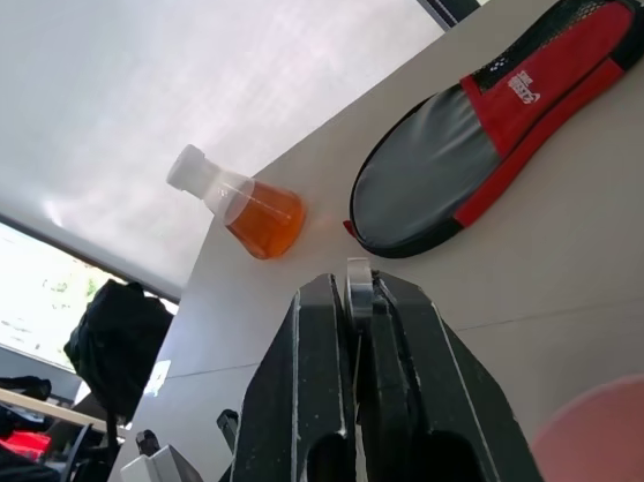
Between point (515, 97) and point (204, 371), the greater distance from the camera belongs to point (204, 371).
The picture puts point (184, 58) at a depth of 92.5 cm.
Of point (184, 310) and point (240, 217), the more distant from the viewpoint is point (184, 310).
